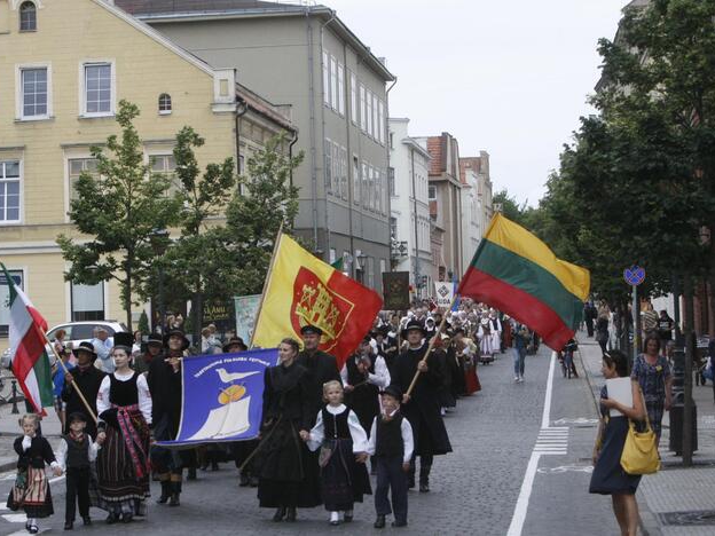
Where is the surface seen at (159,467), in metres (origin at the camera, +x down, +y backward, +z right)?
(2.13, -15.61, -2.11)

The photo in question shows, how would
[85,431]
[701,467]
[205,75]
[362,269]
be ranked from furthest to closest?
[362,269] → [205,75] → [701,467] → [85,431]

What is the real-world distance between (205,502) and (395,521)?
2973mm

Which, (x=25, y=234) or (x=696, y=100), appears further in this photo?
(x=25, y=234)

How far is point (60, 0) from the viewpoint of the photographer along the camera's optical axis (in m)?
47.0

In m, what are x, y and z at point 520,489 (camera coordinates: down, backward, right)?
(2.53, -16.74, 1.87)

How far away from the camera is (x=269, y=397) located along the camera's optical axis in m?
14.5

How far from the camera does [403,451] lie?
1396 cm

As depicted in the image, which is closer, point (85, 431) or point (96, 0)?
point (85, 431)

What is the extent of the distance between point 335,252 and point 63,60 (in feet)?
46.2

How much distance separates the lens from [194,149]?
46.5 m

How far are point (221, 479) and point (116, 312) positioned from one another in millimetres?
28660

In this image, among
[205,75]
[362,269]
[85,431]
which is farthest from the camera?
[362,269]

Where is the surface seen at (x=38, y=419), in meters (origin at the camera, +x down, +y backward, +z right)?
(1.47, -14.14, -3.08)

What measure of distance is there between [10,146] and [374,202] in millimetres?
23456

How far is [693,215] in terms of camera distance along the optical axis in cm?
1439

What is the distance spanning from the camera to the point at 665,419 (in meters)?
26.0

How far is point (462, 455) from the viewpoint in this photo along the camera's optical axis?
2119cm

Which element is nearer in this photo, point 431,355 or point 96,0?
point 431,355

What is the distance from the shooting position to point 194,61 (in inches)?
1828

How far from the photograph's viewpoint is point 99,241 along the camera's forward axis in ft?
107

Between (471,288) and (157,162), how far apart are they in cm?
3223

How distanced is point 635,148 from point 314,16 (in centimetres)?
4084
